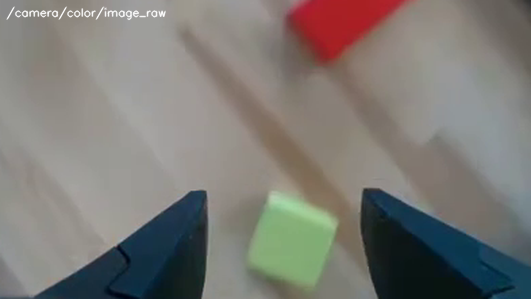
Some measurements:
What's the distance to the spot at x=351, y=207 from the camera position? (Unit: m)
0.214 meters.
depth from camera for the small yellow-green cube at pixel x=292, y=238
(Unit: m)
0.186 meters.
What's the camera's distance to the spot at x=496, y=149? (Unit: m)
0.215 meters.
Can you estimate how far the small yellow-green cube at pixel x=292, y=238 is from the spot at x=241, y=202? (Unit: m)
0.038 meters.
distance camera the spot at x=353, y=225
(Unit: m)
0.214 meters.
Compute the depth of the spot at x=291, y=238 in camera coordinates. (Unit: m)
0.186 meters.
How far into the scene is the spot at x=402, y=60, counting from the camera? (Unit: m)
0.214 meters.
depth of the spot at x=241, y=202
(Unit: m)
0.213 meters.
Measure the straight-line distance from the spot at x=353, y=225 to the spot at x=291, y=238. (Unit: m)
0.042 meters.
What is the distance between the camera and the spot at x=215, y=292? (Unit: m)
0.213 meters.
